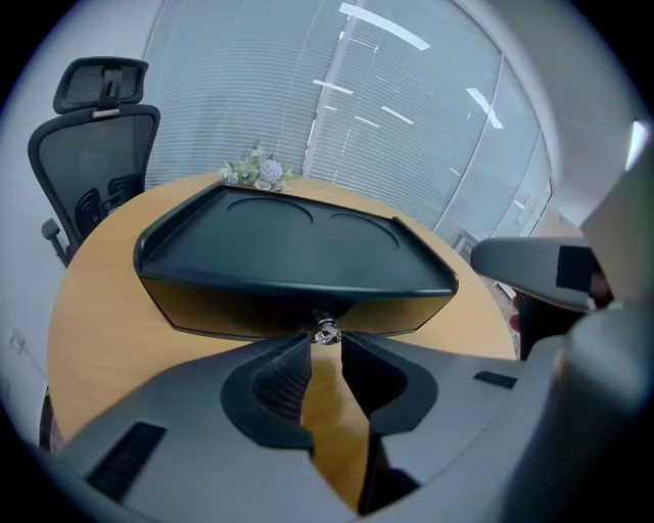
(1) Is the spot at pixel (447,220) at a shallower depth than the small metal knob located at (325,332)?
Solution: No
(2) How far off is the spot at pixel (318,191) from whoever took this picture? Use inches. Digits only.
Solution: 20.4
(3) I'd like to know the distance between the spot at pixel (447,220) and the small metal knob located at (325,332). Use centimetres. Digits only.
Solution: 141.8
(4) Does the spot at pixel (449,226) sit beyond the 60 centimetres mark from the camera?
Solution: Yes
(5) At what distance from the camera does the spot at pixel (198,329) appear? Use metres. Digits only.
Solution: 0.088
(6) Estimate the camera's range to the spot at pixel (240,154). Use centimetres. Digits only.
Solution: 61.8
